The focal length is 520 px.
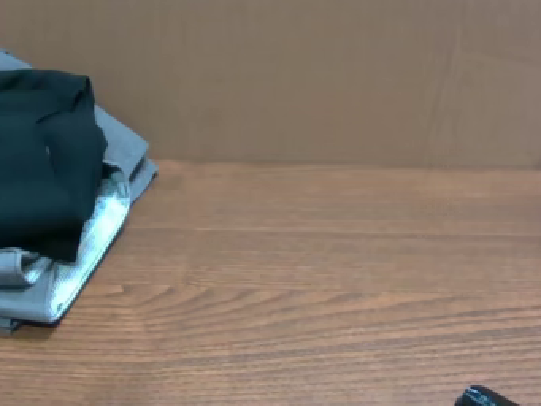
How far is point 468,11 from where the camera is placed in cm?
55.9

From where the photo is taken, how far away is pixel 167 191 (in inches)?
21.31

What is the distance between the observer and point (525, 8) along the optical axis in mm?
564

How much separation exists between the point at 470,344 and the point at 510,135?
0.348 meters

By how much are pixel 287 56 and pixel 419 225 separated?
22.4 centimetres

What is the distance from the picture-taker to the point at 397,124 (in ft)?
2.015

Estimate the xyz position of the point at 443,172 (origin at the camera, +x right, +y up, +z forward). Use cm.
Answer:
(19.9, 3.5, 63.0)

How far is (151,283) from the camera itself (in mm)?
397

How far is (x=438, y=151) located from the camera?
25.00 inches

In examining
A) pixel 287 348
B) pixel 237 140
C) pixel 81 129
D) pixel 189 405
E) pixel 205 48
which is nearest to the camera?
pixel 189 405

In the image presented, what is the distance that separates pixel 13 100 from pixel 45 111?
3.6 centimetres

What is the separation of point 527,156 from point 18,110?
22.23 inches

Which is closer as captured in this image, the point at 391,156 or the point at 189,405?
the point at 189,405

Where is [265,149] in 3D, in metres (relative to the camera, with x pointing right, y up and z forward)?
(-0.008, 0.062, 0.616)

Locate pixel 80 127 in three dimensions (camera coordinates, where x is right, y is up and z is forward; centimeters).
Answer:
(-15.7, 6.2, 41.1)

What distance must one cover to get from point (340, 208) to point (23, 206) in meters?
0.309

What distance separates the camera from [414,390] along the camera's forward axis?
1.062 feet

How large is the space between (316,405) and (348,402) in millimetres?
20

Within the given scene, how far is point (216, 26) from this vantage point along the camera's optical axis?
540 mm

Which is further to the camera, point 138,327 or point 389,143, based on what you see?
point 389,143

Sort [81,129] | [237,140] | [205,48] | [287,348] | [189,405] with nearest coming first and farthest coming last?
[189,405] → [287,348] → [81,129] → [205,48] → [237,140]

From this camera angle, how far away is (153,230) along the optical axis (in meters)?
0.466

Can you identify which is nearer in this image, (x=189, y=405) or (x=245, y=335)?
(x=189, y=405)
